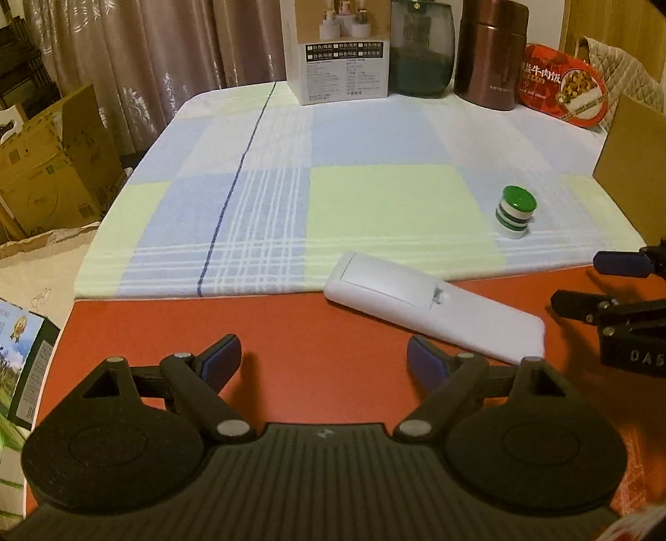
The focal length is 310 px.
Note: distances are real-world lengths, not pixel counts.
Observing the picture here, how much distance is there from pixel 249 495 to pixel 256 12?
136.7 cm

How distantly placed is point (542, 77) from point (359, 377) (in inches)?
22.69

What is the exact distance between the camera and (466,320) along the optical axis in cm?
16.6

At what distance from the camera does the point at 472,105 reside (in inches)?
15.89

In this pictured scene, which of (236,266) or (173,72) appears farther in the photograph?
(173,72)

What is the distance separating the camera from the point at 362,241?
22.4 cm

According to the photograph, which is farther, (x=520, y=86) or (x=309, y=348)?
(x=520, y=86)

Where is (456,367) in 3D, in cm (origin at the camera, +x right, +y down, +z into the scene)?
(4.7, 3.7, 9.9)

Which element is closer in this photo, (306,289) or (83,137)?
(306,289)

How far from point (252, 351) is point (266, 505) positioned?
13.8cm

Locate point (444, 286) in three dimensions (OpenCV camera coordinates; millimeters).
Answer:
(72, 14, 178)

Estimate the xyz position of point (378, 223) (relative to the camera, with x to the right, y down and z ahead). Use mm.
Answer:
(41, -31, 235)

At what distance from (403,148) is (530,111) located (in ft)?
1.08

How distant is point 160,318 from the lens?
0.19 metres

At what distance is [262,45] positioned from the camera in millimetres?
1026

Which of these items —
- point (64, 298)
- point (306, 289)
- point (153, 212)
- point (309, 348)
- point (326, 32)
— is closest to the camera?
point (309, 348)

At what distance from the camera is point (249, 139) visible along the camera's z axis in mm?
336

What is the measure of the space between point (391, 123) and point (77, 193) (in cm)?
88.9

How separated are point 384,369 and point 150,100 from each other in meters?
1.55

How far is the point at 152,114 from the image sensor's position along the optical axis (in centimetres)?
121.1

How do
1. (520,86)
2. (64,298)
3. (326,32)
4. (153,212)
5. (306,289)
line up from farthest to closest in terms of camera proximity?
1. (64,298)
2. (520,86)
3. (326,32)
4. (153,212)
5. (306,289)

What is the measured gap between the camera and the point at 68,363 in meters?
0.16

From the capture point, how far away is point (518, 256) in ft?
0.68
